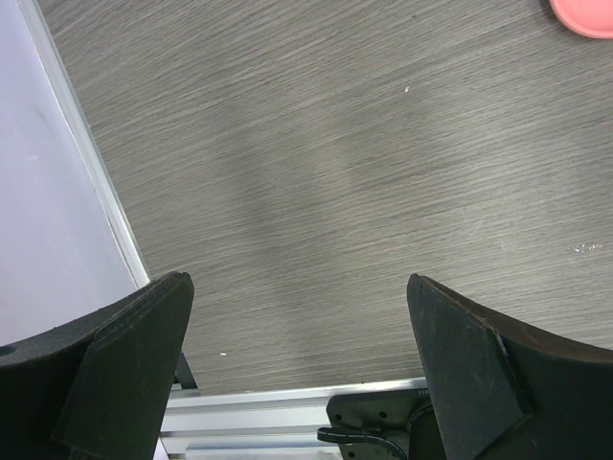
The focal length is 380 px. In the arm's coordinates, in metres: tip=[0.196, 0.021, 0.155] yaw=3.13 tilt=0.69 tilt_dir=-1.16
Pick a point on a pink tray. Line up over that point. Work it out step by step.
Pink tray: at (588, 18)
Where the gripper would land: (361, 210)
Gap right in the image ≈ 0.123 m
Gap up in the image ≈ 0.118 m
Image right, in the arm's axes = (cos(yaw), sin(yaw)) = (cos(3.13), sin(3.13)) = (-1.000, 0.012)
Image up, in the arm's axes = (-sin(yaw), cos(yaw)) = (-0.012, -1.000)
Move = gap right × image right + gap up × image up = 0.123 × (-1.000, 0.012) + 0.118 × (-0.012, -1.000) = (-0.124, -0.117) m
New position = tip + move = (0.196, 0.021) + (-0.124, -0.117) = (0.072, -0.096) m
Distance to move = √((-0.124)² + (-0.117)²) = 0.170 m
Lined up before the move (within 0.02 m)? 0.170 ≥ 0.02, so no
